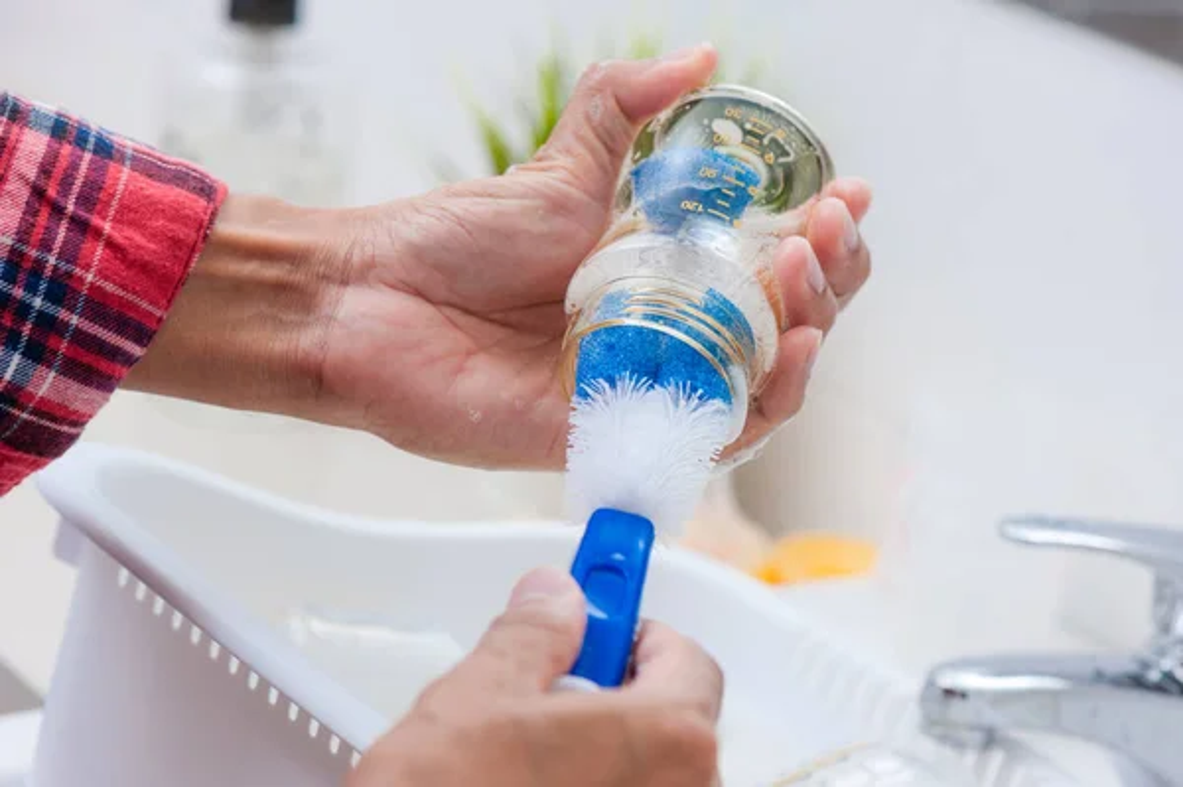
Query: What's the depth of the clear baby bottle at [696, 251] in this frame?
Result: approx. 772 millimeters
Query: Quick check: the white brush bristles wider than 100 millimeters? Answer yes or no.
Result: no
Query: 20 millimeters of clearance, enough for the clear baby bottle at [696, 251]? Answer yes or no.
Result: no
